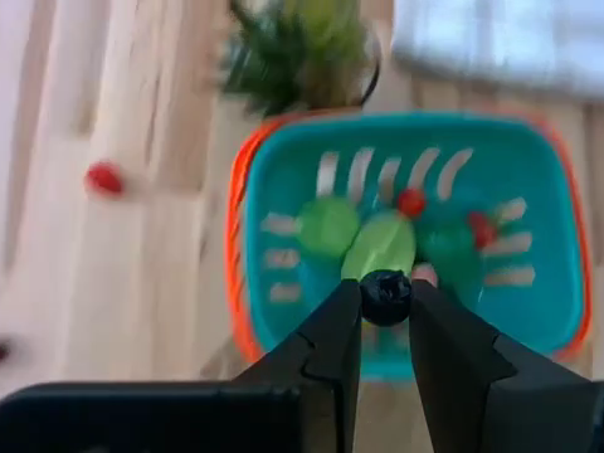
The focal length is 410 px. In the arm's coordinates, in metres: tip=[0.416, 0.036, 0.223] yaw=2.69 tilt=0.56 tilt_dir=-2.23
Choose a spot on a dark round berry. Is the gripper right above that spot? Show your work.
Dark round berry: pixel (385, 287)
Where the gripper would land: (391, 301)
Gap right in the image ≈ -0.003 m
Gap up in the image ≈ 0.003 m
Image right, in the arm's axes = (cos(yaw), sin(yaw)) = (cos(2.69), sin(2.69)) = (-0.900, 0.436)
Image up, in the arm's axes = (-sin(yaw), cos(yaw)) = (-0.436, -0.900)
Move = gap right × image right + gap up × image up = -0.003 × (-0.900, 0.436) + 0.003 × (-0.436, -0.900) = (0.001, -0.004) m
New position = tip + move = (0.416, 0.036) + (0.001, -0.004) = (0.417, 0.032) m
Length of the move = √(0.001² + (-0.004)²) = 0.004 m
Lined up (within 0.02 m)? 0.004 < 0.02, so yes
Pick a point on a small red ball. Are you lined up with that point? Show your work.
Small red ball: pixel (483, 228)
Where the gripper would land: (391, 301)
Gap right in the image ≈ 0.120 m
Gap up in the image ≈ 0.064 m
Image right, in the arm's axes = (cos(yaw), sin(yaw)) = (cos(2.69), sin(2.69)) = (-0.900, 0.436)
Image up, in the arm's axes = (-sin(yaw), cos(yaw)) = (-0.436, -0.900)
Move = gap right × image right + gap up × image up = 0.120 × (-0.900, 0.436) + 0.064 × (-0.436, -0.900) = (-0.136, -0.005) m
New position = tip + move = (0.416, 0.036) + (-0.136, -0.005) = (0.280, 0.031) m
Length of the move = √((-0.136)² + (-0.005)²) = 0.136 m
Lined up (within 0.02 m)? 0.136 ≥ 0.02, so no
